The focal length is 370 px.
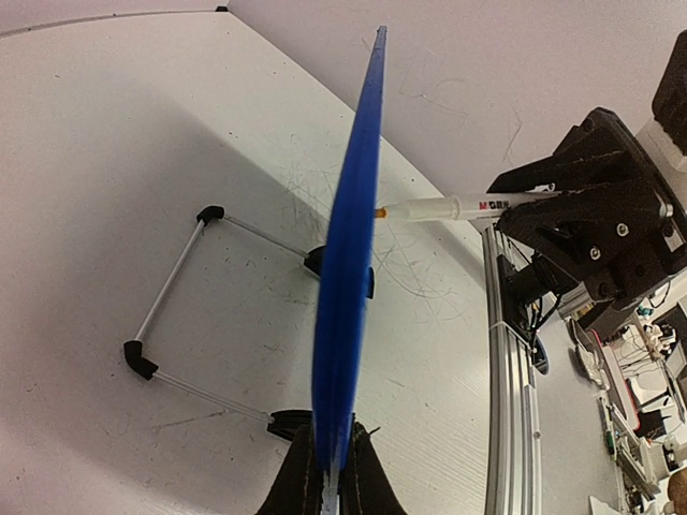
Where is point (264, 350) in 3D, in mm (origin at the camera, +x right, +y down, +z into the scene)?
(-51, 73, 258)

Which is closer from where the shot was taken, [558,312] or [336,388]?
[336,388]

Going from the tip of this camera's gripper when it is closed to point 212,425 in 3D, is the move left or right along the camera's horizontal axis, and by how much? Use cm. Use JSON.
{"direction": "left", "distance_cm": 7.6}

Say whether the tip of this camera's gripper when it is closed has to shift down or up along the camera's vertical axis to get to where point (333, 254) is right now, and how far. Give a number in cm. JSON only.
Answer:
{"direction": "up", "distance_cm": 5.1}

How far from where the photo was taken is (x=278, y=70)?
579 mm

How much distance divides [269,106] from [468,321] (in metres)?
0.407

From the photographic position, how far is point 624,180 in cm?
14.0

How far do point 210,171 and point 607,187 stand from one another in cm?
31.8

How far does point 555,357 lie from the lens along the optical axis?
599 millimetres

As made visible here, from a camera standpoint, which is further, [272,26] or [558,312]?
[558,312]

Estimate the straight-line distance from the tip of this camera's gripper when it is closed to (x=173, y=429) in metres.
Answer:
0.141

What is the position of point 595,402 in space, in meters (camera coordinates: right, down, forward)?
(0.599, 0.349, 0.642)

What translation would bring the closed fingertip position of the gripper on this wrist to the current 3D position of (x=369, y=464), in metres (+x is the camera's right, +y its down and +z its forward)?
(0.007, -0.005, -0.023)

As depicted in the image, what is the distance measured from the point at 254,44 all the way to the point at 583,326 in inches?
40.45

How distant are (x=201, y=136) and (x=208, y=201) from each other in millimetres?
91

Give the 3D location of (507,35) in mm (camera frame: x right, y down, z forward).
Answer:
(317, -395, 540)

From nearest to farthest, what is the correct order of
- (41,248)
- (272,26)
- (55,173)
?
(41,248) → (55,173) → (272,26)

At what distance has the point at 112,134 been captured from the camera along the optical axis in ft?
0.906

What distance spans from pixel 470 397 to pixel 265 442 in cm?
26.7

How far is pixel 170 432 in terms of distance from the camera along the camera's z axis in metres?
0.181

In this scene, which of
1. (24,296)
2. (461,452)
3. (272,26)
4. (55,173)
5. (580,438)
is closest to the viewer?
(24,296)

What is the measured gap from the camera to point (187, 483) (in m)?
0.168

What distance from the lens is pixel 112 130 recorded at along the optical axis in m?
0.279

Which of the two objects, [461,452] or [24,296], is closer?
[24,296]

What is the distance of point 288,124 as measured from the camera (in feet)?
1.569

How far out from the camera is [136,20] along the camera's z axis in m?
0.405

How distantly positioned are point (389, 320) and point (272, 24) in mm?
651
